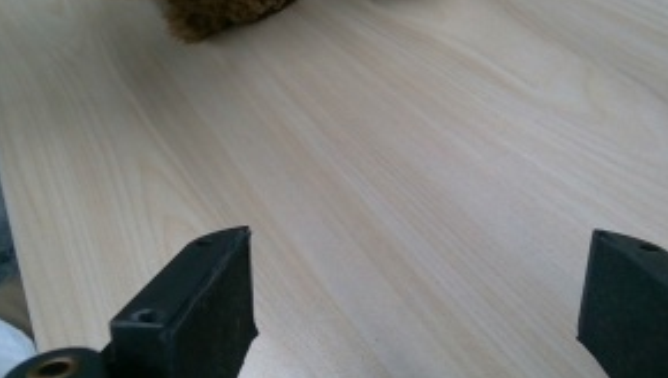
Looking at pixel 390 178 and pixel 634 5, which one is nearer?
pixel 390 178

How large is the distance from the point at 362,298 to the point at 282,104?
0.390ft

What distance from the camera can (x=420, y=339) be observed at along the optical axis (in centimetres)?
15.9

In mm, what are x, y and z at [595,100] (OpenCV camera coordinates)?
(107, -36, 201)

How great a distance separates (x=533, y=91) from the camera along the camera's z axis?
0.213 m

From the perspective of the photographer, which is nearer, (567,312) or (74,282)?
(567,312)

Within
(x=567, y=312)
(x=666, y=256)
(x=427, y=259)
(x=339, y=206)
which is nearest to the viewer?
(x=666, y=256)

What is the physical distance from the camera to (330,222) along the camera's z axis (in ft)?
0.655

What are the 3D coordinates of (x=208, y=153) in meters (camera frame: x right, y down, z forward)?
(-0.060, -0.017, 0.247)

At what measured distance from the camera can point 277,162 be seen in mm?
230

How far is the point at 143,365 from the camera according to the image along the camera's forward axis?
66mm

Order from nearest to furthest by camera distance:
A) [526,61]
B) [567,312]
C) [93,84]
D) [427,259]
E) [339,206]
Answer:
[567,312]
[427,259]
[339,206]
[526,61]
[93,84]

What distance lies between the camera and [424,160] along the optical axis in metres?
0.206

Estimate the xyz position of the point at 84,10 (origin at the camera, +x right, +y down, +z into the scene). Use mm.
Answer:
(-182, -130, 387)

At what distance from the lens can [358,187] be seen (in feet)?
0.678

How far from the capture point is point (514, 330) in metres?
0.152

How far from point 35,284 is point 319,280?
0.130 meters

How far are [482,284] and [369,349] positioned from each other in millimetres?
44

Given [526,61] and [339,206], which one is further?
[526,61]

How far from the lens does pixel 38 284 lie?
223 mm

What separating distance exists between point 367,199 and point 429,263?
0.132 ft

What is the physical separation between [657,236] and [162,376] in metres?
0.159

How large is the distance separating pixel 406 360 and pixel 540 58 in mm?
150
